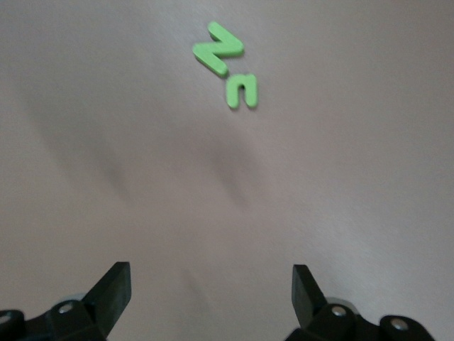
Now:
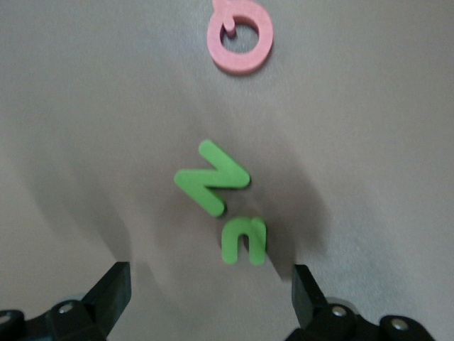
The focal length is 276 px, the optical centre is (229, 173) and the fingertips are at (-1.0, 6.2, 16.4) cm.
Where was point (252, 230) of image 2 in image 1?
[247, 81]
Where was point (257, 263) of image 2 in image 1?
[252, 104]
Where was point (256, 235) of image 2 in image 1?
[250, 84]
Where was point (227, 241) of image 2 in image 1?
[230, 90]
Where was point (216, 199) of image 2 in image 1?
[221, 61]
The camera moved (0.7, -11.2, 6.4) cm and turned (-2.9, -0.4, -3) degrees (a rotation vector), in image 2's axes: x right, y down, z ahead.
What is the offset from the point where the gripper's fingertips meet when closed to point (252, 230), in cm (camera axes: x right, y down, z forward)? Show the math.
Same point in image 1: (247, 81)
Lens distortion: small
With the camera's turn undone = (247, 81) rotated by (2.9, 0.4, 3) degrees = (255, 66)
Parallax in y = 66 - 230 = -164 px
Pixels from centre = 66 - 173 = -107 px
Depth = (focal length × move down - pixels from centre × move ahead) / parallax = (276 × (-11.2) - (-107) × 6.4) / (-164) = (-3091.2 - (-684.8)) / (-164) = -2406.4 / (-164) = 14.7 cm
Right of the camera = (x - centre x) × depth / focal length = (252 - 229) × 14.7 / 276 = 1.2 cm
Down from the camera = (y - centre y) × depth / focal length = (230 - 173) × 14.7 / 276 = 3.0 cm
From the fingertips = (right, down, depth) - fingertips = (1.2, 3.0, 14.7) - (-1.0, 6.2, 16.4) = (2.2, -3.2, -1.7) cm
Between the fingers? no
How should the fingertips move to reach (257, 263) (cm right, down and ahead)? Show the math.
Same point in image 1: (252, 104)
Lens distortion: small
With the camera's turn undone = (252, 104) rotated by (2.9, 0.4, 3) degrees = (258, 90)
Parallax in y = 90 - 263 = -173 px
Pixels from centre = 90 - 173 = -83 px
Depth = (focal length × move down - pixels from centre × move ahead) / parallax = (276 × (-11.2) - (-83) × 6.4) / (-173) = (-3091.2 - (-531.2)) / (-173) = -2560 / (-173) = 14.8 cm
Right of the camera = (x - centre x) × depth / focal length = (257 - 229) × 14.8 / 276 = 1.5 cm
Down from the camera = (y - centre y) × depth / focal length = (263 - 173) × 14.8 / 276 = 4.8 cm
From the fingertips = (right, down, depth) - fingertips = (1.5, 4.8, 14.8) - (-1.0, 6.2, 16.4) = (2.5, -1.4, -1.6) cm
Between the fingers? maybe
